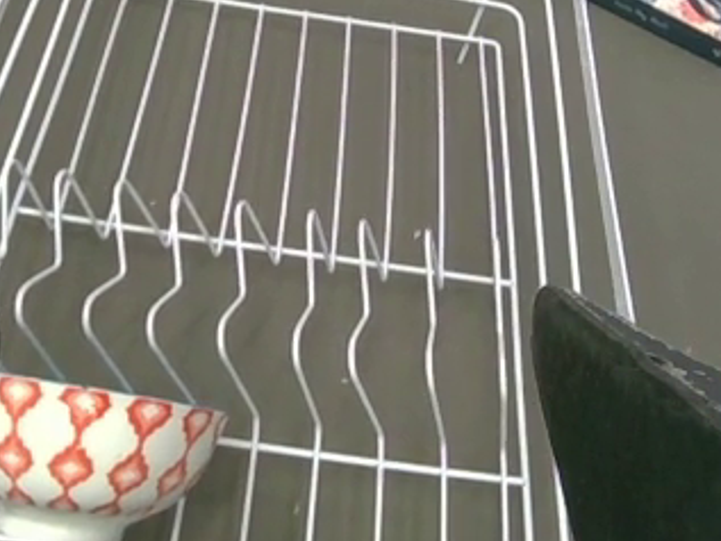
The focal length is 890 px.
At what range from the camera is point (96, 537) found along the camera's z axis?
13.14 inches

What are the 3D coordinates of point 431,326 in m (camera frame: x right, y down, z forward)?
(0.038, 0.030, 0.500)

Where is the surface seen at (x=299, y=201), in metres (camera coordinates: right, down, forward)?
(-0.037, -0.041, 0.523)

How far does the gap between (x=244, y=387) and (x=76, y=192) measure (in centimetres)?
14.2

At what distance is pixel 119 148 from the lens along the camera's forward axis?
514 millimetres

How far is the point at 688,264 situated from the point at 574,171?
0.293 feet

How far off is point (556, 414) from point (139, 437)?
208 millimetres

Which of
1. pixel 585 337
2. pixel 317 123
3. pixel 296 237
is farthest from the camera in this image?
pixel 317 123

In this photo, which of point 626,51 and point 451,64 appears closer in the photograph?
point 451,64

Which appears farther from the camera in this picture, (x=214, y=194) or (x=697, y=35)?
(x=697, y=35)

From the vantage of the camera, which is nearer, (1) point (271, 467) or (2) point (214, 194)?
(1) point (271, 467)

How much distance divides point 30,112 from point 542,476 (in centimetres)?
35.1

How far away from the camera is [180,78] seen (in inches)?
21.74

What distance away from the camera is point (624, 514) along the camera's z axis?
0.381 ft

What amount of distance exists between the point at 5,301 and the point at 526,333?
28.3 cm

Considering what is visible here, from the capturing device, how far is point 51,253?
0.469m

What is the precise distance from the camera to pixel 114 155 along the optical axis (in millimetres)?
511

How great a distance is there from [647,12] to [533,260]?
253mm

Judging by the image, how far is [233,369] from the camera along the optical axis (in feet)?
1.485

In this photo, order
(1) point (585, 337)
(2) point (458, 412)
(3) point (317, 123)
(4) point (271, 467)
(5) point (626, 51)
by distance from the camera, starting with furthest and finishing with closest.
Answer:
(5) point (626, 51) > (3) point (317, 123) > (2) point (458, 412) > (4) point (271, 467) > (1) point (585, 337)

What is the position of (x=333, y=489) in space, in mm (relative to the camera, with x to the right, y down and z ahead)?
(-14, 105, 442)

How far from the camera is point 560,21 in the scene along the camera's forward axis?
0.662m

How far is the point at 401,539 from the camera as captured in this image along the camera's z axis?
43.8cm
